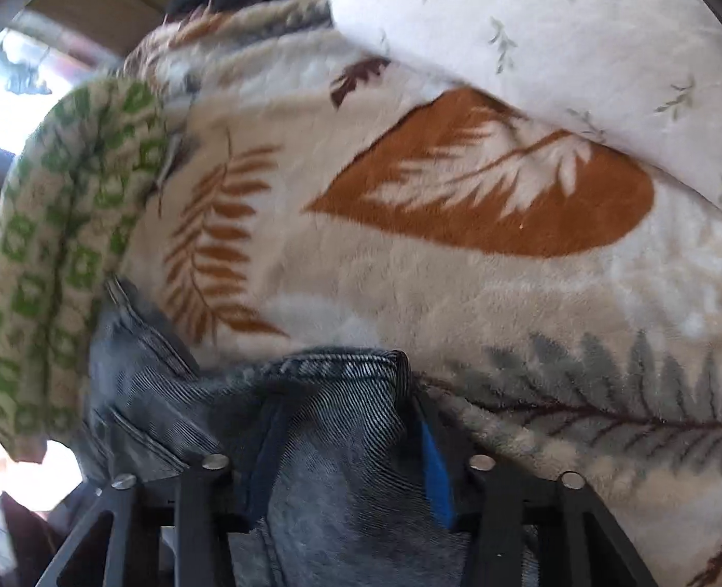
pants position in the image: (337, 388)
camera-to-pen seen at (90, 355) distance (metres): no pen in this image
